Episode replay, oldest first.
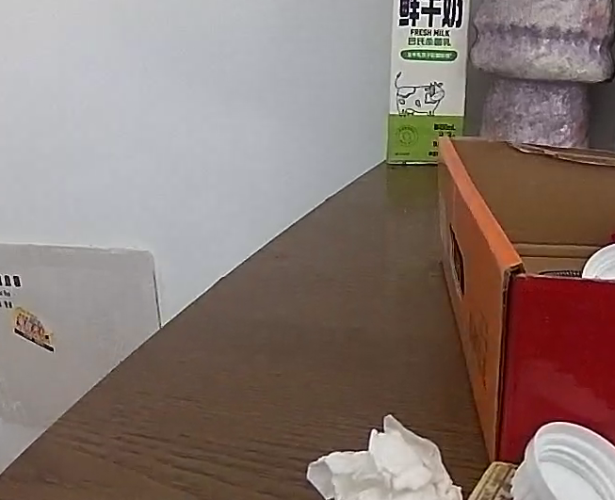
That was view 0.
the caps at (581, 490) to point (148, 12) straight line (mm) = 821
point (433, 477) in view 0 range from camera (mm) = 190
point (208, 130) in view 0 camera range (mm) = 864
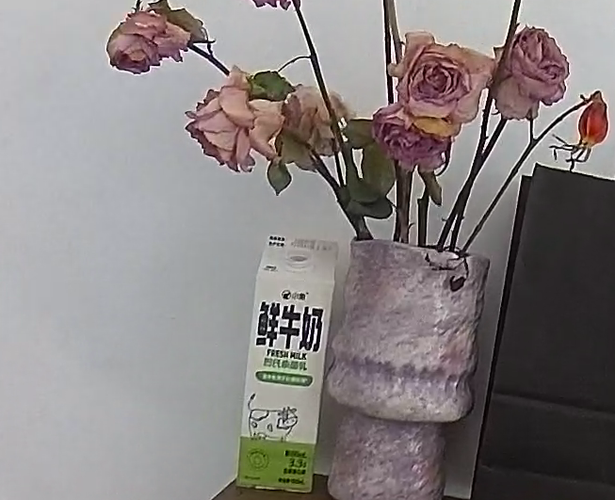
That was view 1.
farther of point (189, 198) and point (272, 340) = point (189, 198)
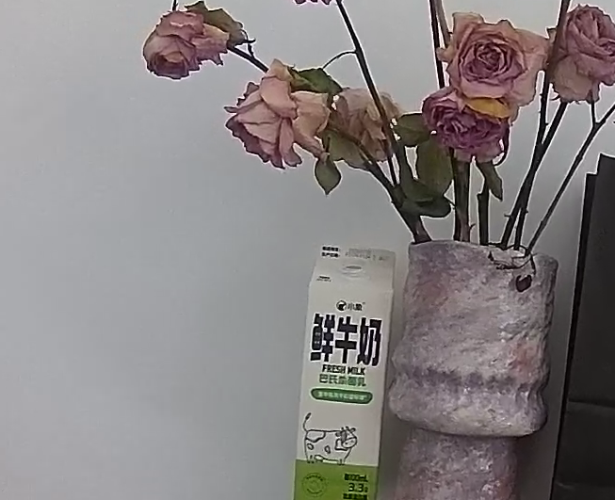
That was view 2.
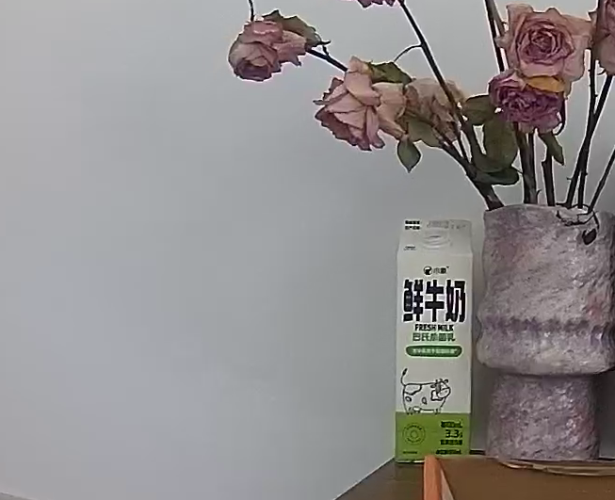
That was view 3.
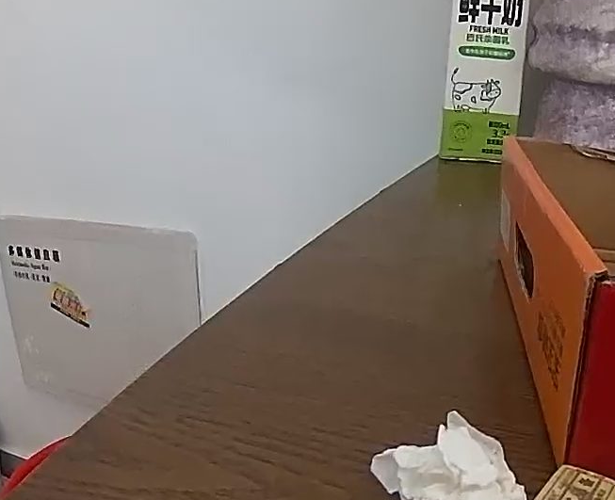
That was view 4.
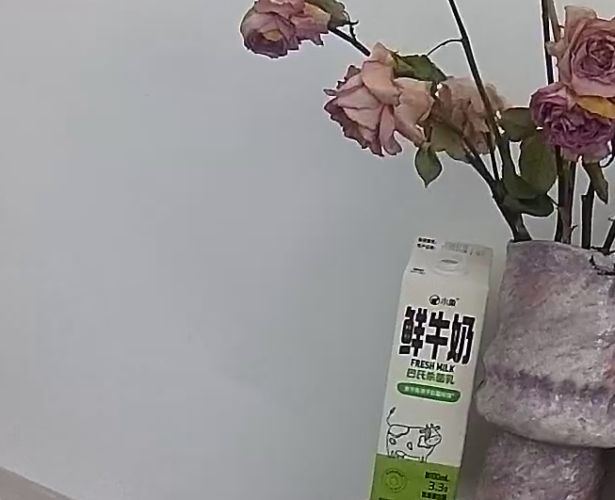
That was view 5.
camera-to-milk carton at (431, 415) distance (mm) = 557
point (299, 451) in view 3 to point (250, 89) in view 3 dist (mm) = 443
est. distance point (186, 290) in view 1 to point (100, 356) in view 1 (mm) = 137
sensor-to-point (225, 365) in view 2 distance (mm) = 733
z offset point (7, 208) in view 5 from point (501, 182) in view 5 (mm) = 460
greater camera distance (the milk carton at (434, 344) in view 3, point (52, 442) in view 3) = point (52, 442) in view 3
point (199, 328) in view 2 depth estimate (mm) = 748
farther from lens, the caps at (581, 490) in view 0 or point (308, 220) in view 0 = point (308, 220) in view 0
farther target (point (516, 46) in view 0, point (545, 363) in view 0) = point (516, 46) in view 0
